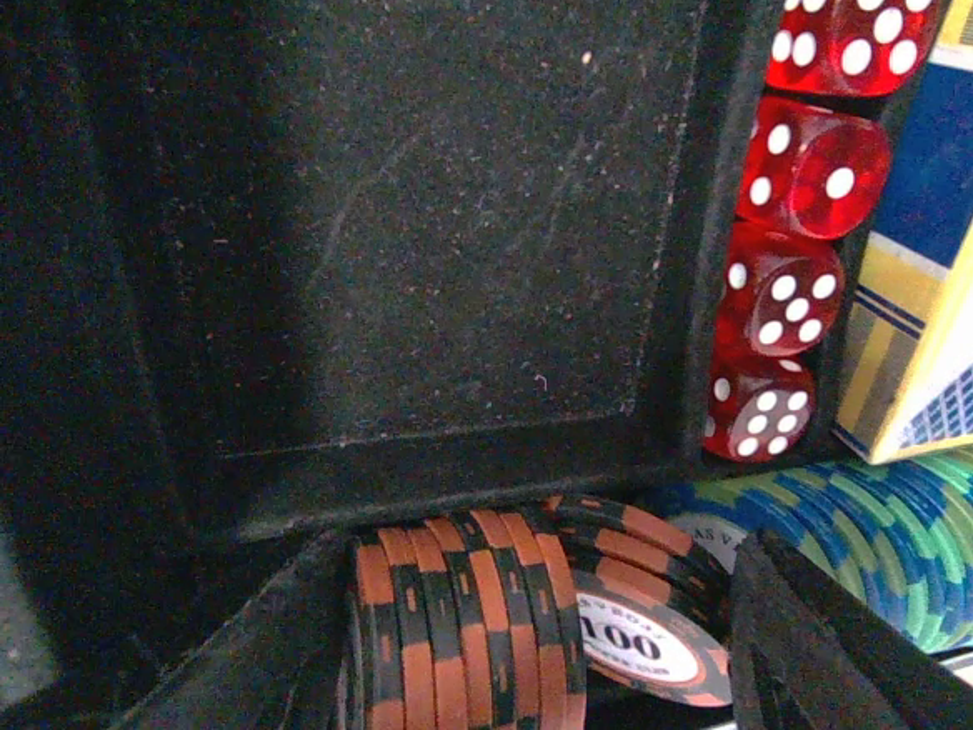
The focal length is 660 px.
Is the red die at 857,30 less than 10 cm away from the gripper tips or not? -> Yes
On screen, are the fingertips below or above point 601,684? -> Above
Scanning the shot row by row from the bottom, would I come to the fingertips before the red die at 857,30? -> Yes
